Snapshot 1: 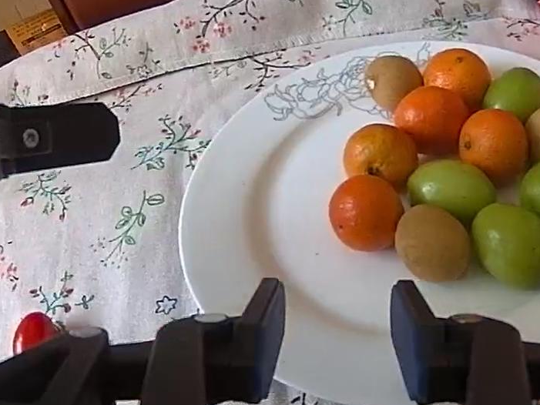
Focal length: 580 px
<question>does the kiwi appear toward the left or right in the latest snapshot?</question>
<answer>right</answer>
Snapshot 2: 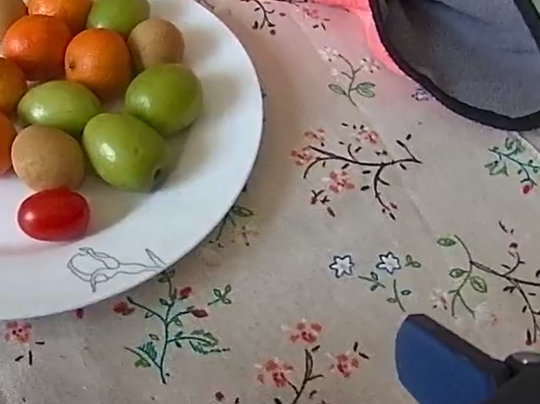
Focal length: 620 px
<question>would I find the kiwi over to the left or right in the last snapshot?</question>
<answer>left</answer>
